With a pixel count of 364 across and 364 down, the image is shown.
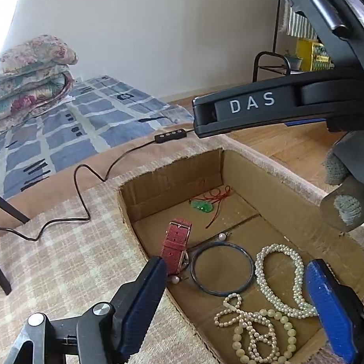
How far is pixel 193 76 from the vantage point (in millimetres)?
1739

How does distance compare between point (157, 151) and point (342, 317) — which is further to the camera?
point (157, 151)

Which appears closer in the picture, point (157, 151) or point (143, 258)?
point (143, 258)

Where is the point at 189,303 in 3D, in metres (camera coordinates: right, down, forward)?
(0.003, 0.120, 0.222)

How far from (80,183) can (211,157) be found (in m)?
0.236

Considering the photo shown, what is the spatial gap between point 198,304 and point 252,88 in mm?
205

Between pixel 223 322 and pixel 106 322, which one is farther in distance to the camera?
pixel 223 322

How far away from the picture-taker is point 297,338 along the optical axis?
0.170 meters

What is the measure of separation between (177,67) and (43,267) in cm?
166.2

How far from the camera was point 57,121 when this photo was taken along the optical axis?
76.1 centimetres

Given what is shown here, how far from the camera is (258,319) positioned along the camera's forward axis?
0.611 feet

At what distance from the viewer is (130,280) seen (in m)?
0.254

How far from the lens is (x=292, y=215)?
262 mm

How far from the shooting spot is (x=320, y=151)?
1077 mm

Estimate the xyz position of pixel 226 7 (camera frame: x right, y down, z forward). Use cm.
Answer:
(25.8, -136.0, 150.2)

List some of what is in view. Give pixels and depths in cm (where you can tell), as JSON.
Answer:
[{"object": "checked blanket", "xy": [37, 273], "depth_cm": 26.4}, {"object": "red watch strap", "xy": [175, 242], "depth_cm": 21.9}, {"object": "cream bead bracelet", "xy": [262, 338]}, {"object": "red cord", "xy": [221, 197]}, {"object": "open cardboard box", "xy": [285, 202], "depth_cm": 26.9}, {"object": "white pearl necklace", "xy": [285, 277]}]

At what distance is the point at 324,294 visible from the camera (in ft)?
0.248

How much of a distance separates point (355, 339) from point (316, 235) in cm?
21.2
